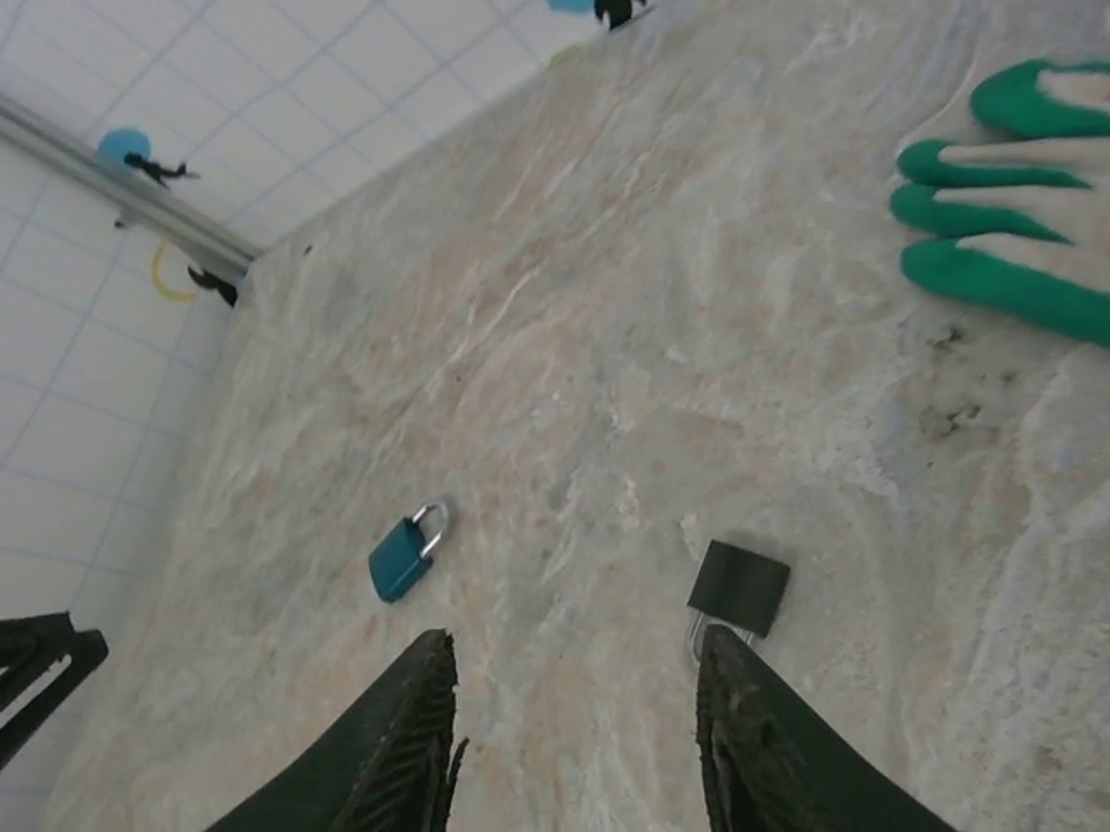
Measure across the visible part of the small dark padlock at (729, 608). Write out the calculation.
True size ≈ 3.2 cm
Edges: (691, 594), (771, 623)
Size in the image = √((771 − 691)² + (623 − 594)²) = 85 px
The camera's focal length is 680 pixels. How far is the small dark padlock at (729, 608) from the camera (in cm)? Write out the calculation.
Depth = focal length × true size ÷ size in the image = 680 × 3.2 ÷ 85 = 25.6 cm
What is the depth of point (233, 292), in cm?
85.7
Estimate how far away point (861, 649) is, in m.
0.229
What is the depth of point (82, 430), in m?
0.698
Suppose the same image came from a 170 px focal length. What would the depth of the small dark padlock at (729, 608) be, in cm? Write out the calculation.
Depth = focal length × true size ÷ size in the image = 170 × 3.2 ÷ 85 = 6.4 cm
